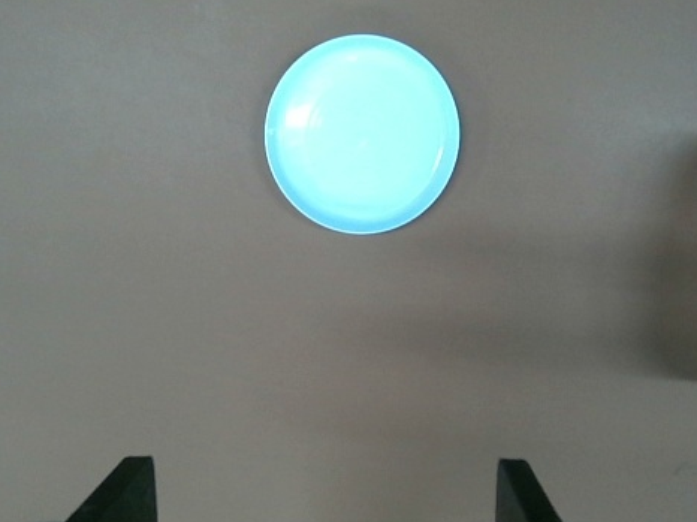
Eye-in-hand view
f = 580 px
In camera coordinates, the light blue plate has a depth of 56.1cm.
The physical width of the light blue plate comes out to 18.6cm.
